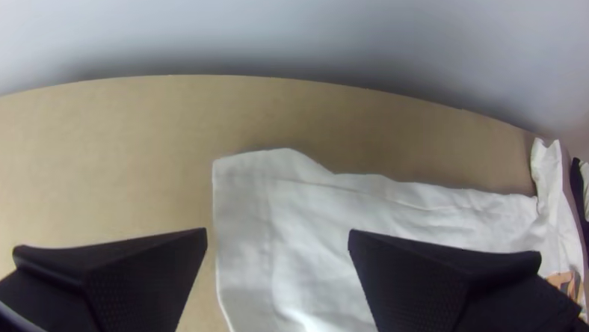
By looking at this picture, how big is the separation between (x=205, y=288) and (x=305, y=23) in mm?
278

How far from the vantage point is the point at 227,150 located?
161 mm

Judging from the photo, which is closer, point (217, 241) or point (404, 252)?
point (404, 252)

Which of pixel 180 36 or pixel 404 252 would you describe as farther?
pixel 180 36

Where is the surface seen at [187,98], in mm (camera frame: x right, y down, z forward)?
(-77, -49, 170)

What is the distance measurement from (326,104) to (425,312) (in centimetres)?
16.8

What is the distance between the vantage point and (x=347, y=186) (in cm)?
17.0

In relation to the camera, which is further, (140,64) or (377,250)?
(140,64)

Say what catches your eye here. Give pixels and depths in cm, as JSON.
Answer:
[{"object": "t-shirt", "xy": [309, 217], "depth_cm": 15.2}]

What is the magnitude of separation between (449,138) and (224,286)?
0.238 m

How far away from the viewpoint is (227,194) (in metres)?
0.148

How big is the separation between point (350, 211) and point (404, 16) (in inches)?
10.01

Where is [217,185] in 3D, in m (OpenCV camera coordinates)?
(-0.046, 0.012, 0.149)

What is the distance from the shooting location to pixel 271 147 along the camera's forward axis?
0.556 feet

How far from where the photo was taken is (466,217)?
178 mm

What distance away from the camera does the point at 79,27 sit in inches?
7.59

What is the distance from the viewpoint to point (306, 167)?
0.169 metres

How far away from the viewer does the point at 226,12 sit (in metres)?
0.238
